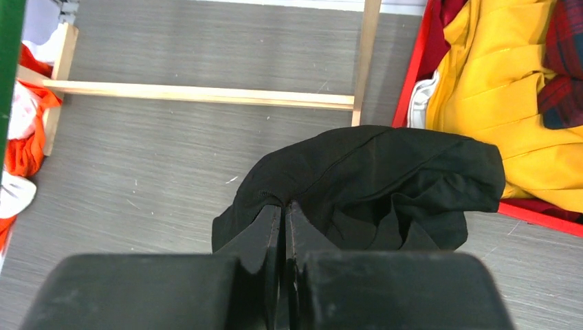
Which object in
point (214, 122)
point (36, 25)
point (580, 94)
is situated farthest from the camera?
point (36, 25)

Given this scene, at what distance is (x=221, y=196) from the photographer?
51.4 cm

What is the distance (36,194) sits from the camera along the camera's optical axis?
58.9 cm

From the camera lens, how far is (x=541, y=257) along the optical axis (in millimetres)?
412

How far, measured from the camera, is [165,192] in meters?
0.536

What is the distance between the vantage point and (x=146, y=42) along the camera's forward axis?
0.587m

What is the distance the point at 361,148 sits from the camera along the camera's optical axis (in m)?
0.291

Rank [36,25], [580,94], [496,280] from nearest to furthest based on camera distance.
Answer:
[580,94]
[496,280]
[36,25]

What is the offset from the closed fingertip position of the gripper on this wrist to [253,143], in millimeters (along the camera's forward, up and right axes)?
(366, 62, -57)

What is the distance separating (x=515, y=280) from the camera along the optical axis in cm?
41.4

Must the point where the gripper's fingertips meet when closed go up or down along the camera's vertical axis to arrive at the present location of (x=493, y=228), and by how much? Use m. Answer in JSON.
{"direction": "down", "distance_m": 0.069}

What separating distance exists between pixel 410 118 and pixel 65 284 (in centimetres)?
42.7

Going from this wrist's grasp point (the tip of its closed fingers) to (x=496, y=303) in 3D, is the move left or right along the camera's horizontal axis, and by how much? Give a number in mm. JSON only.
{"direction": "right", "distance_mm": 25}

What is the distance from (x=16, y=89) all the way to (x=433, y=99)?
2.371 feet

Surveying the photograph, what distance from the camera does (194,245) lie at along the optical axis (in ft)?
1.679

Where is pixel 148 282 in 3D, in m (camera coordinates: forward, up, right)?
(0.031, -0.012, -0.015)

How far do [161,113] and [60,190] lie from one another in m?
0.258

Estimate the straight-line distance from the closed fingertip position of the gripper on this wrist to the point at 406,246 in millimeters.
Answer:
221

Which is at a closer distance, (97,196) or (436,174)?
(436,174)

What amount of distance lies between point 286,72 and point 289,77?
11 millimetres

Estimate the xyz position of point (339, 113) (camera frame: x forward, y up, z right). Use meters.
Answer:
(0.493, 0.091, 0.086)

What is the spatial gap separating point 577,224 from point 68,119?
2.762 feet

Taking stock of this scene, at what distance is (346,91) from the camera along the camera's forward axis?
49.7 centimetres

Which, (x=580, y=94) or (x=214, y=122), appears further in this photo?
(x=214, y=122)

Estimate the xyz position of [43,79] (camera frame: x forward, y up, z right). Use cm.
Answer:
(56.5, 17.2, -47.0)

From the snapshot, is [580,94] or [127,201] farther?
[127,201]

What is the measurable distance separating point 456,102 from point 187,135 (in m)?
0.432
